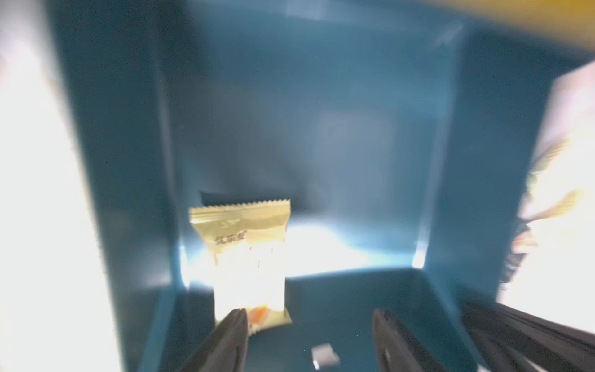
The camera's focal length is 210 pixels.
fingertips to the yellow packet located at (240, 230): 6.0 centimetres.
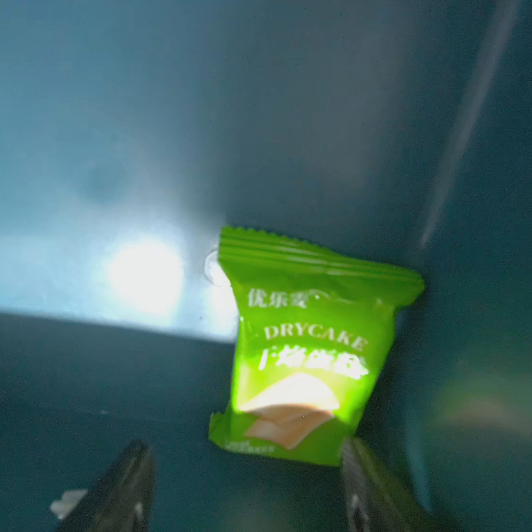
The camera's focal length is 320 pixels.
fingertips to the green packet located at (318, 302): 4.1 centimetres.
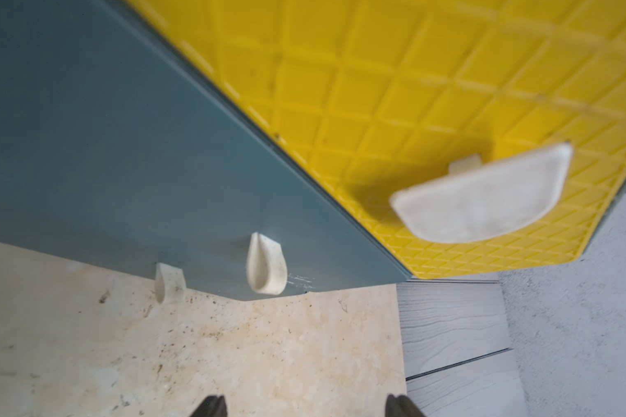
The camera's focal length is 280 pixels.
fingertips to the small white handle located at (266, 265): 4.5 centimetres.
